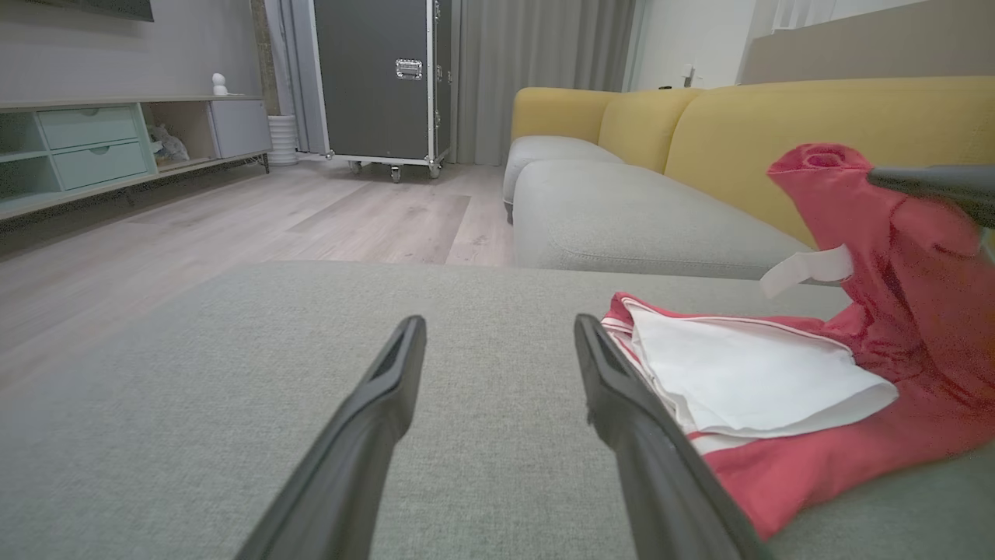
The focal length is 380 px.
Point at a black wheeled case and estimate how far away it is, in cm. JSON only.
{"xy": [381, 78], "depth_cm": 229.9}
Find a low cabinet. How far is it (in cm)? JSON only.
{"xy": [102, 140], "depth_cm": 147.1}
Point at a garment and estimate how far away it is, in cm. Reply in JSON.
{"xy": [762, 373], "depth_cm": 24.8}
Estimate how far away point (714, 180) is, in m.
1.187
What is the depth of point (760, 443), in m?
0.206
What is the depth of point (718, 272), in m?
0.640
